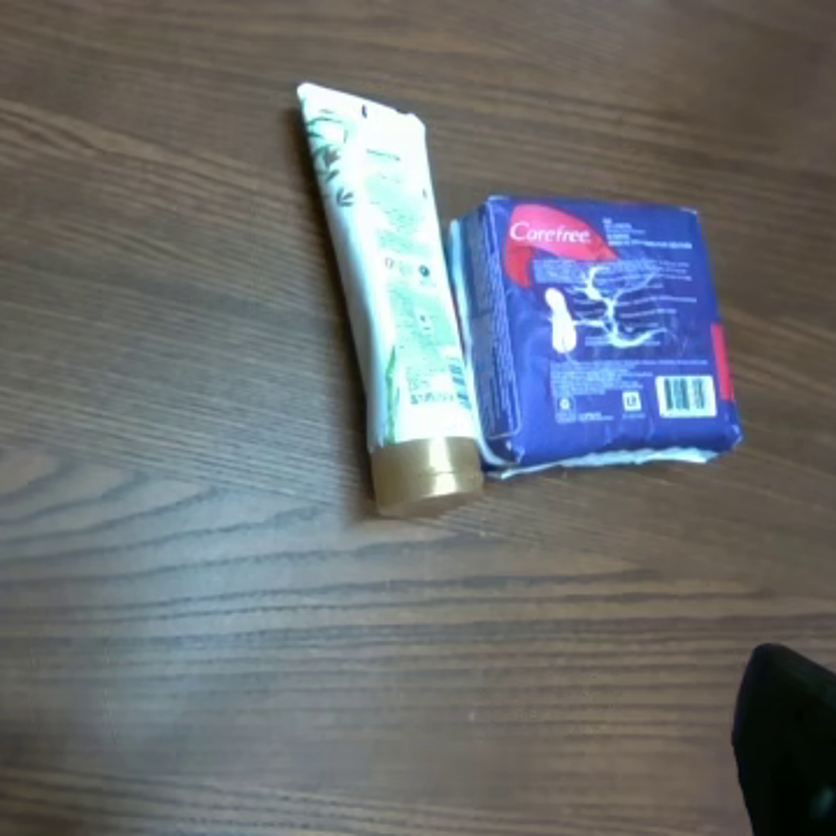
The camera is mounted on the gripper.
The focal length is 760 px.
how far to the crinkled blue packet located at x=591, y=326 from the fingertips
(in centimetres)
approximately 28.4 centimetres

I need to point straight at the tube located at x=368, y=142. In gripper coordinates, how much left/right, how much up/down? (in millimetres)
right: 19 millimetres and up: 32 millimetres

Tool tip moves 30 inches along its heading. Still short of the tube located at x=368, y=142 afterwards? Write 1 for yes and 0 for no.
0

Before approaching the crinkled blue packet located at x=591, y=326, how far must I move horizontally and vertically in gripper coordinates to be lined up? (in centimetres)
right: 11.9 centimetres and down: 4.0 centimetres

